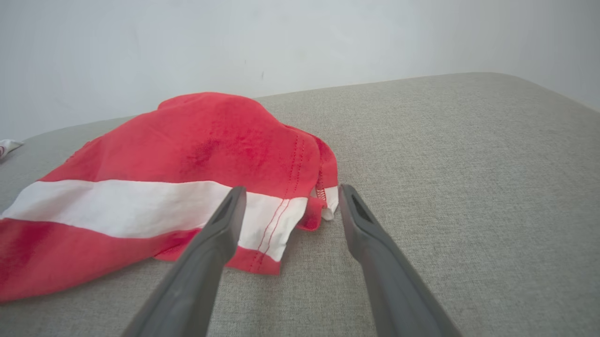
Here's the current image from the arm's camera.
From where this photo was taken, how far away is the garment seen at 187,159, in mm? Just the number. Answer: 154
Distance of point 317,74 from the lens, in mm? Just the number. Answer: 576
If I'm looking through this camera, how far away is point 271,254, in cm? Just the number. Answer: 14.5
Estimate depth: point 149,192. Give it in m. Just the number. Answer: 0.154
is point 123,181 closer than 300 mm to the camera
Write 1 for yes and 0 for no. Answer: 1
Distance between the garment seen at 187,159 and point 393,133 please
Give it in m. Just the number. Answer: 0.206
